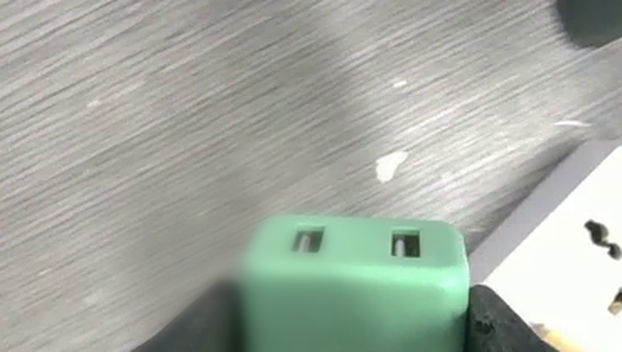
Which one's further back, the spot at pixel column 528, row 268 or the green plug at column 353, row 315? The spot at pixel column 528, row 268
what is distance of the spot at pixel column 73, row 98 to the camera 23.8 cm
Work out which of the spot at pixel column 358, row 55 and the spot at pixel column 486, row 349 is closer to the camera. The spot at pixel column 486, row 349
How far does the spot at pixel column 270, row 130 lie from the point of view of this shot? 24.0 cm
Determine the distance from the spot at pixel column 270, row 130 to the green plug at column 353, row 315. 12.5 cm
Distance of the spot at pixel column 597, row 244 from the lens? 21.6 cm
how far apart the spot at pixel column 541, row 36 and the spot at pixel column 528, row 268 8.0 cm
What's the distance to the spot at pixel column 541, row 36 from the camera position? 24.2 cm
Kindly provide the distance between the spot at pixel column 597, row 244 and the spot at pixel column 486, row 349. 12.6 cm
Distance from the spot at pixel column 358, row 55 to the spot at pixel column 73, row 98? 9.2 cm
